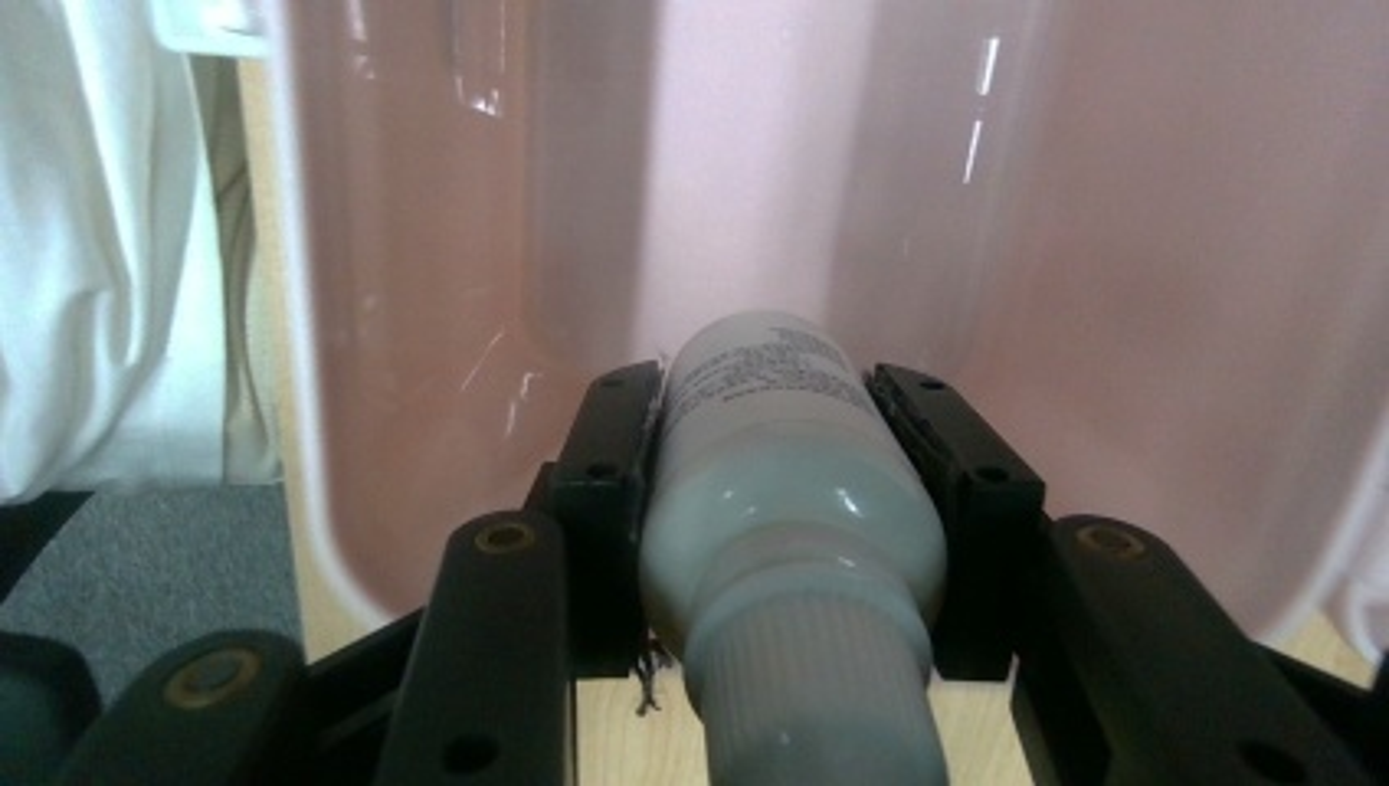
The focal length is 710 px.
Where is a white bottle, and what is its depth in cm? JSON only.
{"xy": [794, 545], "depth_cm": 6.5}
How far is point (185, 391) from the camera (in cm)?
25.8
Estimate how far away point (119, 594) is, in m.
0.902
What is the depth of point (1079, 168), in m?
0.205
